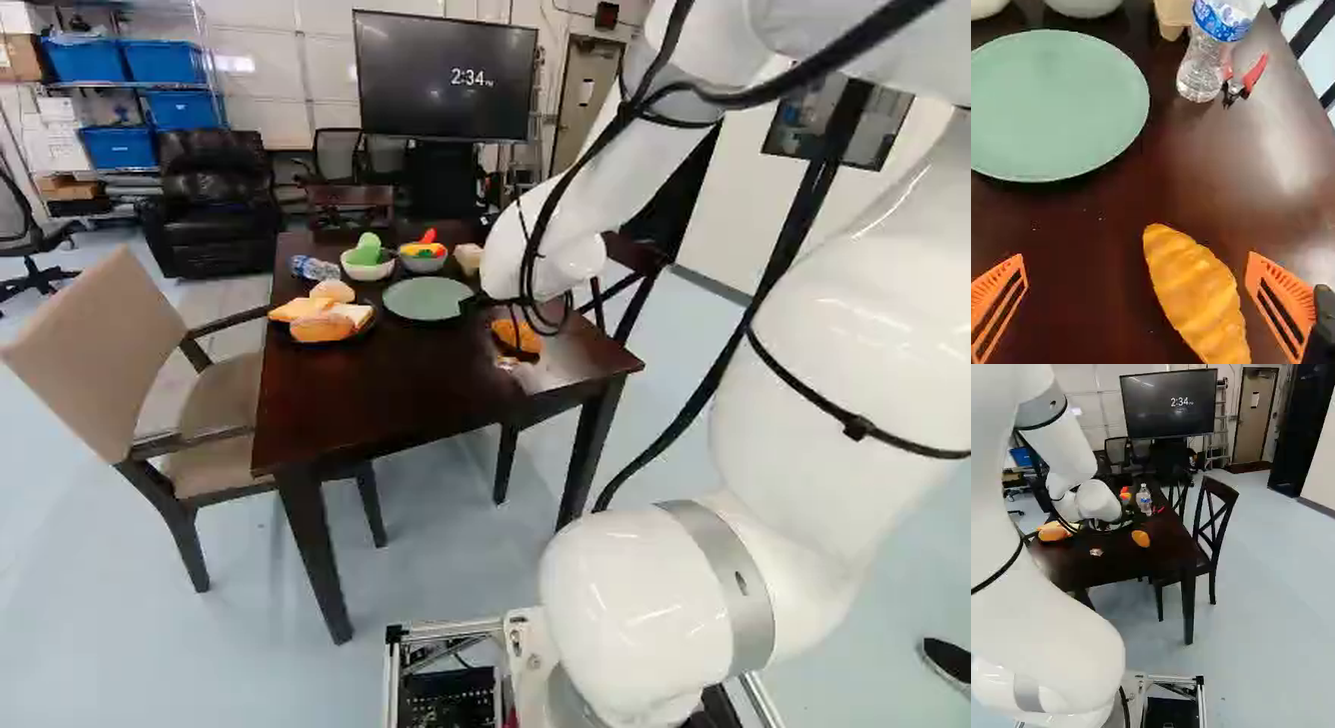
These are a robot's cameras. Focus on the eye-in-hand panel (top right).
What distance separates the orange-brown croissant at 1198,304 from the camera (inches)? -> 8.4
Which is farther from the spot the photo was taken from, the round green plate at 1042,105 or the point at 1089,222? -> round green plate at 1042,105
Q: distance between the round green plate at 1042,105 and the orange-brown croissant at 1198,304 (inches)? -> 11.7
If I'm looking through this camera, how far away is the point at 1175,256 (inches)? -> 9.3
